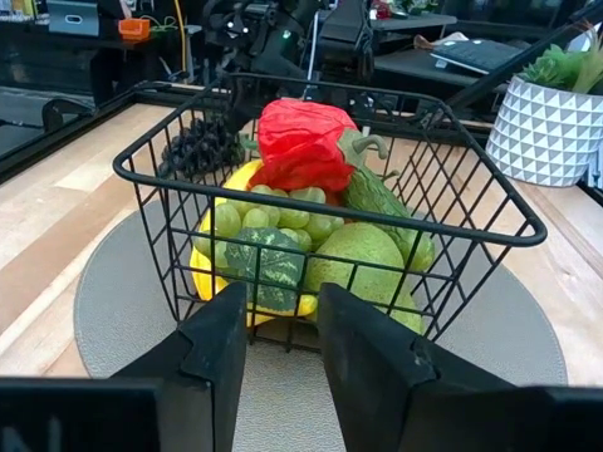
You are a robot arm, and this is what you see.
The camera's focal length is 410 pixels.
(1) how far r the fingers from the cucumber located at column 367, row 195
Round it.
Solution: From the end effector fingertips to the cucumber located at column 367, row 195 it is 23 cm.
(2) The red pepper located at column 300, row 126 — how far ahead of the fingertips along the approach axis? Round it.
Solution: The gripper's remaining advance to be level with the red pepper located at column 300, row 126 is 22 cm.
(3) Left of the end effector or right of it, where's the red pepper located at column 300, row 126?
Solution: Aligning the TCP with the red pepper located at column 300, row 126 requires a shift to the right.
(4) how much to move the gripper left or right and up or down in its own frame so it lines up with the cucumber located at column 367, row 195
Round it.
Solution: In the tool frame, pointing the fingers straight at the cucumber located at column 367, row 195 calls for a shift of 8 cm to the right and 3 cm down.
